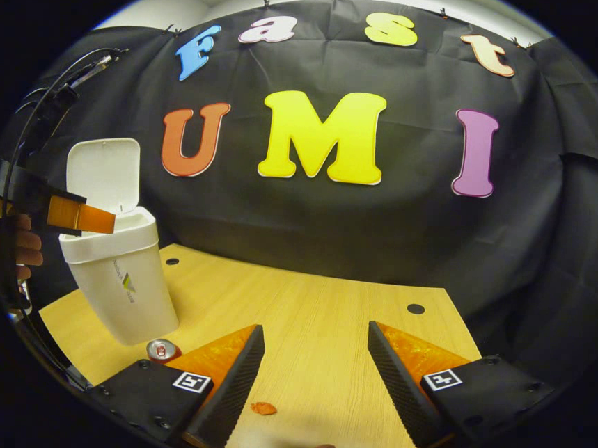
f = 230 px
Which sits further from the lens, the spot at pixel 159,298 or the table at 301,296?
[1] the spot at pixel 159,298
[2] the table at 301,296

2

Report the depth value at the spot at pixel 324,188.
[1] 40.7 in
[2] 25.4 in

2

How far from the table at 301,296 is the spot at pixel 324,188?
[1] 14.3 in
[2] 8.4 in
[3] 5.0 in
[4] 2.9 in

1

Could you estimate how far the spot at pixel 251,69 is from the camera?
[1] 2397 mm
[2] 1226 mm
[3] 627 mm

3

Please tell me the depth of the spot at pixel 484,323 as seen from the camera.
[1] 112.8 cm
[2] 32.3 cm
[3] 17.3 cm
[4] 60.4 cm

4

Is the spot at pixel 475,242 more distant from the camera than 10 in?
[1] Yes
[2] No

1

